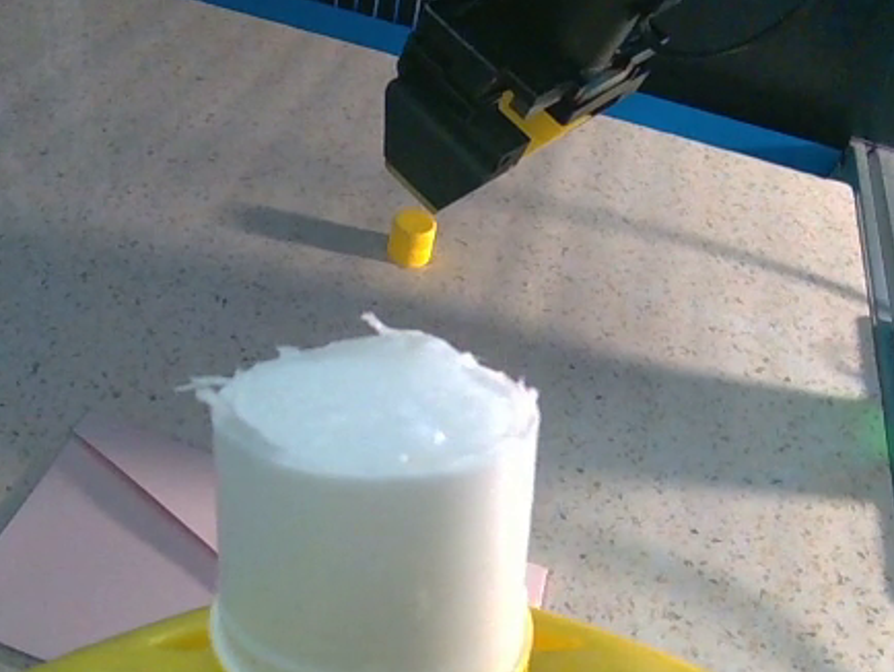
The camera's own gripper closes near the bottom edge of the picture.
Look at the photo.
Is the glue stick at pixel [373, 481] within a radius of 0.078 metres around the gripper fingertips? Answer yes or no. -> yes
